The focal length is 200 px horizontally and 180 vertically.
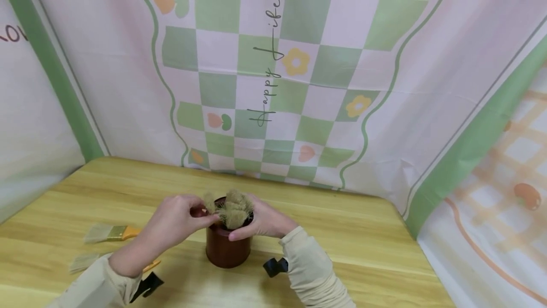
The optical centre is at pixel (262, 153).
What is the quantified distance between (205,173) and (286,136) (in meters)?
0.316

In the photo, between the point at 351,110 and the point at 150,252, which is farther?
the point at 351,110

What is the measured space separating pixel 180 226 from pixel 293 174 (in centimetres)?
42.2

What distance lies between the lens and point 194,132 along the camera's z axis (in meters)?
0.583

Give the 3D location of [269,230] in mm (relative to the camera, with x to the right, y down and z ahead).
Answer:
(12, 147, 353)

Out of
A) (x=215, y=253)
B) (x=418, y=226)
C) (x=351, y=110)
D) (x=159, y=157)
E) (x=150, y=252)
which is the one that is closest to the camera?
(x=150, y=252)

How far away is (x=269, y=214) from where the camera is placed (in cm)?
37.1

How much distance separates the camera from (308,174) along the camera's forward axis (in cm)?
64.4

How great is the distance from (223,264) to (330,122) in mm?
441

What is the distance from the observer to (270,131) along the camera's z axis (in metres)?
0.549

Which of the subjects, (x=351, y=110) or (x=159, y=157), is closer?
(x=351, y=110)

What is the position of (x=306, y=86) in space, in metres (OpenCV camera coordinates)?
(0.099, -0.172, 0.465)

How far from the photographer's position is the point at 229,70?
0.454 meters

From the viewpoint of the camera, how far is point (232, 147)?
593 mm

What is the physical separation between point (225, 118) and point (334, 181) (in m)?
0.400

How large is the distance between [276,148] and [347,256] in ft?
1.142

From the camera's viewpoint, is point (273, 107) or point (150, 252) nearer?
point (150, 252)

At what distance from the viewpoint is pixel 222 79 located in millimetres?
465

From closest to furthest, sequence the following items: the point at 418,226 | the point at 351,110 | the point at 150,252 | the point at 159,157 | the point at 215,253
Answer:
1. the point at 150,252
2. the point at 215,253
3. the point at 351,110
4. the point at 418,226
5. the point at 159,157

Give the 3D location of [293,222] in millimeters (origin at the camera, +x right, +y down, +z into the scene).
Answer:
(54, 136, 364)

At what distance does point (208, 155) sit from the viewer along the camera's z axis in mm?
636

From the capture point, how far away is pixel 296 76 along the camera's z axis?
45.8cm

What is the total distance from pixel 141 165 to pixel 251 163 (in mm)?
370
